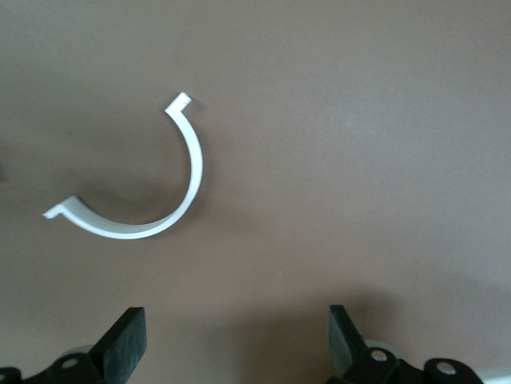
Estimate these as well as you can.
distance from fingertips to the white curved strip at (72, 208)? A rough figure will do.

25 cm

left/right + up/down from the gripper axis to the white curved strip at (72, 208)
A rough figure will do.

left: 19 cm and up: 3 cm

